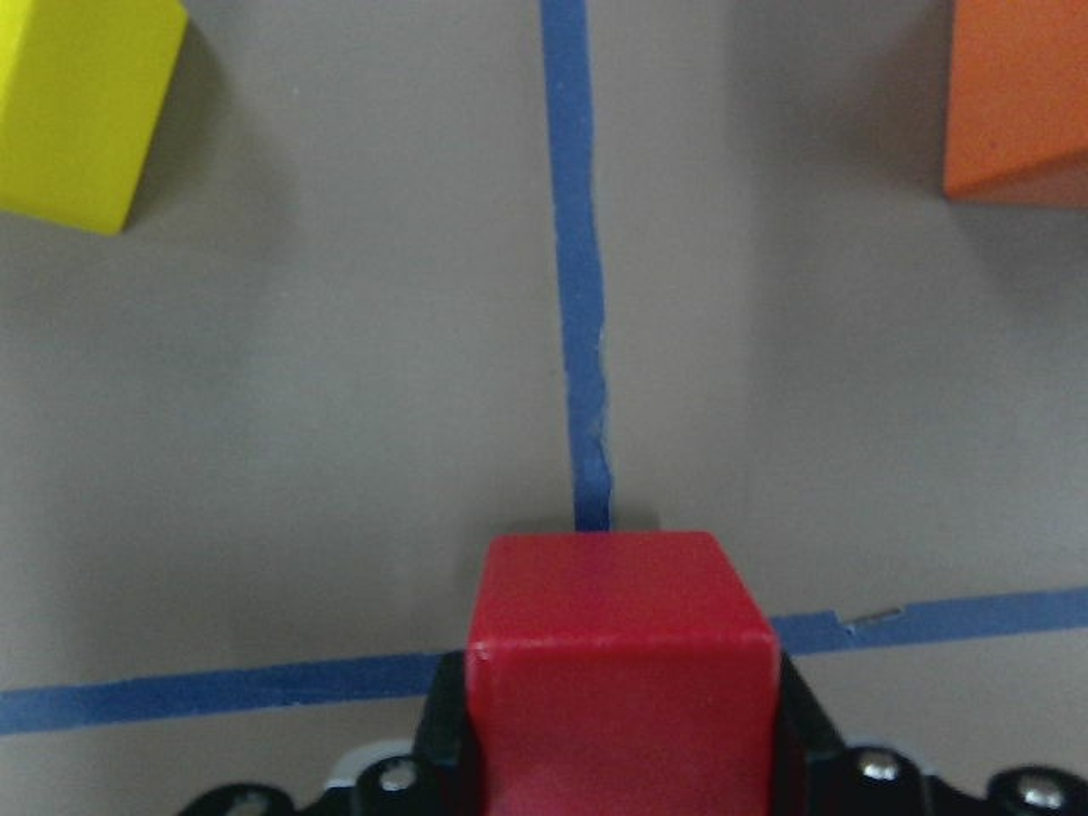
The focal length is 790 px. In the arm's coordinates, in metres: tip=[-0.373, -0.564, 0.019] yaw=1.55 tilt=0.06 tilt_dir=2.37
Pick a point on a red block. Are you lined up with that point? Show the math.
Red block: pixel (623, 655)
Spot straight below the gripper: (609, 692)
Error right in the picture ~ -0.001 m
Error up in the picture ~ 0.021 m
Picture right, in the arm's axes = (cos(yaw), sin(yaw)) = (cos(1.55), sin(1.55)) = (0.021, 1.000)
Picture up, in the arm's axes = (-sin(yaw), cos(yaw)) = (-1.000, 0.021)
Move = error right * picture right + error up * picture up = -0.001 * (0.021, 1.000) + 0.021 * (-1.000, 0.021) = (-0.021, -0.001) m
Target = tip + move = (-0.373, -0.564) + (-0.021, -0.001) = (-0.394, -0.565) m
Distance to move = sqrt((-0.021)**2 + (-0.001)**2) = 0.021 m
Lined up (within 0.02 m)? 0.021 >= 0.02, so no
